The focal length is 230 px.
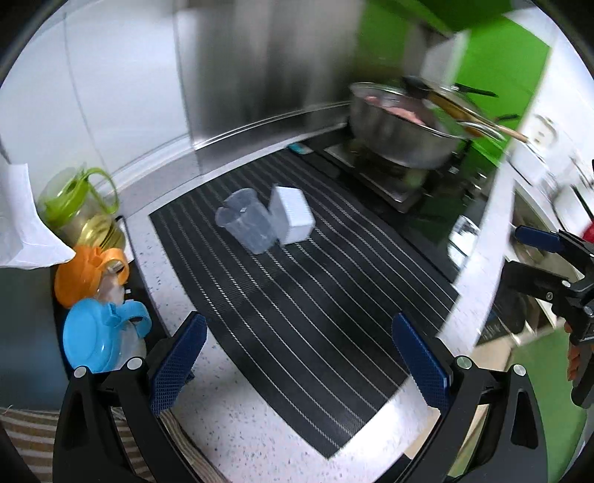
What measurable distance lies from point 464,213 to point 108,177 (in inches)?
26.43

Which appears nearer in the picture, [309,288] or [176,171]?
[309,288]

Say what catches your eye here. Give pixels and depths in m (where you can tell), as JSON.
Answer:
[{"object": "black striped mat", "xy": [297, 297], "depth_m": 0.277}, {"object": "white box", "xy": [293, 214], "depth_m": 0.287}, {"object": "clear plastic cup", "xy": [248, 224]}]

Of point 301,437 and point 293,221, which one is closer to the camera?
point 301,437

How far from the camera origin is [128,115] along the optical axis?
0.23 m

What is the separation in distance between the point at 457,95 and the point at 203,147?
0.80 m

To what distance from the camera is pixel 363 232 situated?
34.3 cm

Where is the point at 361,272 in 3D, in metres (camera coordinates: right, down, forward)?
(0.085, 0.029, 0.304)

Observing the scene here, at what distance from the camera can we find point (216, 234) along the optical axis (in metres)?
0.32

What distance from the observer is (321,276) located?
296 mm

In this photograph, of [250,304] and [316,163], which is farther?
[316,163]

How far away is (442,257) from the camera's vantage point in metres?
0.33

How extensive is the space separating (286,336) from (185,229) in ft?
0.72

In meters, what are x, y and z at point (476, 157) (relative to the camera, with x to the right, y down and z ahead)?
(0.654, -0.342, 0.594)

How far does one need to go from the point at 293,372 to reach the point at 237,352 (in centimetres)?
6.7

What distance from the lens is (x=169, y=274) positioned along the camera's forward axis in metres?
0.28

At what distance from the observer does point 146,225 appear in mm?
321

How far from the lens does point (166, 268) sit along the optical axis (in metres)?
0.28
